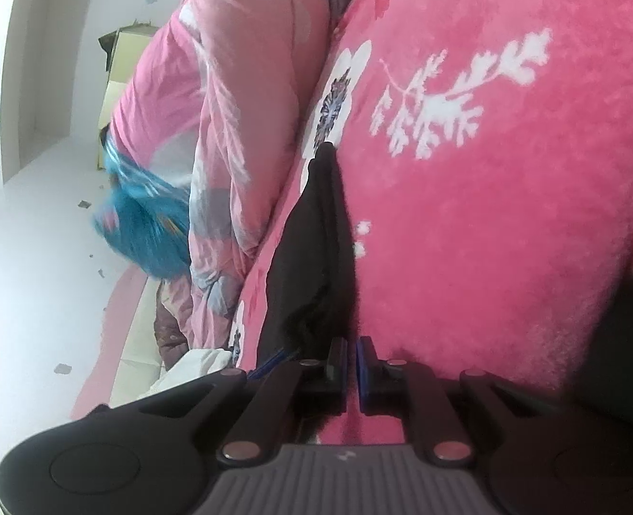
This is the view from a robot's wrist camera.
> Work out how far the spot at pixel (603, 115) is from the camera's viewpoint. Give it in cm. Just the number.
7
> Work out how far the spot at pixel (556, 15) is from the camera's viewpoint. Give it in cm. Just the number.
8
> Work out how far the spot at pixel (72, 351) is from the camera's viewpoint. Give it in cm. Just the number.
136
